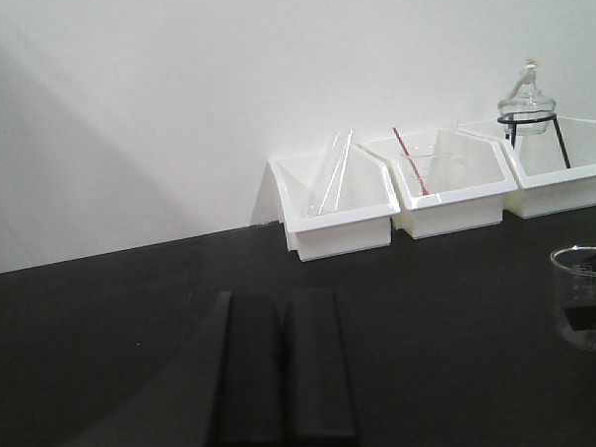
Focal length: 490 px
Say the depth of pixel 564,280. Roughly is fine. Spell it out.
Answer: Four hundred fifteen millimetres
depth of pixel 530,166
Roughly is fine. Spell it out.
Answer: Seven hundred seventy-six millimetres
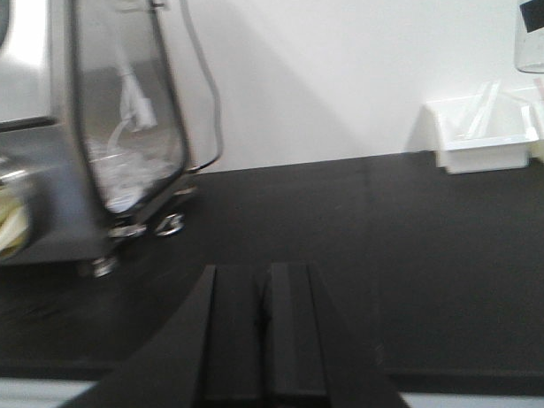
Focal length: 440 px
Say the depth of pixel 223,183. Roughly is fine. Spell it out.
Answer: One thousand thirty-eight millimetres
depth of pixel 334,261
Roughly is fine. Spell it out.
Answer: Five hundred ninety-nine millimetres
